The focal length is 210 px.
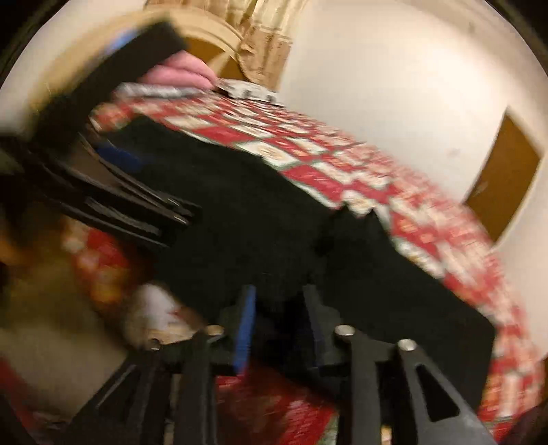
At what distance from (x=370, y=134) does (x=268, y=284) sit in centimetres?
239.3

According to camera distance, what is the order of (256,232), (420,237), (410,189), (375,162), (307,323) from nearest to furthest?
1. (307,323)
2. (256,232)
3. (420,237)
4. (410,189)
5. (375,162)

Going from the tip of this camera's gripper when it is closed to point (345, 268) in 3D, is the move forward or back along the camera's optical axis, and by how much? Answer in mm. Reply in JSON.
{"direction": "forward", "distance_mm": 26}

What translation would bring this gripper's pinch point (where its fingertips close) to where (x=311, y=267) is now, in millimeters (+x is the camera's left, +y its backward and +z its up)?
(-24, -20, 13)

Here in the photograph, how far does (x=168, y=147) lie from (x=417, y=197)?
1.995 ft

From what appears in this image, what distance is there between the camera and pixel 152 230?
95 mm

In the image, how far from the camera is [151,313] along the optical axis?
112 millimetres

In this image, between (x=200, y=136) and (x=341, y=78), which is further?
(x=341, y=78)

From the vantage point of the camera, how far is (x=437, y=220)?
16.31 inches

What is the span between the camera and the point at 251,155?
0.230 metres

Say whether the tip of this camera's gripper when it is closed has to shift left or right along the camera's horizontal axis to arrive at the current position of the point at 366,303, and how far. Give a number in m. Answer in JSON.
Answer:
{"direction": "right", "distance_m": 0.065}

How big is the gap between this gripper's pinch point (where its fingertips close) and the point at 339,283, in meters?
0.048

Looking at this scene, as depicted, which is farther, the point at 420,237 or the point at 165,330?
the point at 420,237

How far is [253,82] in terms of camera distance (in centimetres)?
137.0

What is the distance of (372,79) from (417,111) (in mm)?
600

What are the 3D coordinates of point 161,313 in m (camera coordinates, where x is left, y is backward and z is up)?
(0.073, -0.113, -0.049)

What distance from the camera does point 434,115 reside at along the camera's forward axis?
1.529m

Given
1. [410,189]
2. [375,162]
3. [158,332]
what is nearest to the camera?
[158,332]

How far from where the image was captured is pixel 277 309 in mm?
124

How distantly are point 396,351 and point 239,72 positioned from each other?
1.773m

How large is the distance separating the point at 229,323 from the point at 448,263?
0.330 metres

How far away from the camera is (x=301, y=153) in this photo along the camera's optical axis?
1.296ft

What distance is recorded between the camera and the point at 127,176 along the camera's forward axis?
87 mm

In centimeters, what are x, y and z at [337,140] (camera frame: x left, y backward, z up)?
(-26.0, -80.0, 40.3)

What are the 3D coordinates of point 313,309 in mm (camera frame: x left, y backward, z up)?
(-17, -89, -33)

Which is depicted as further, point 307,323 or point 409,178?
point 409,178

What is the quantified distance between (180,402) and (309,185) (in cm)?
27.1
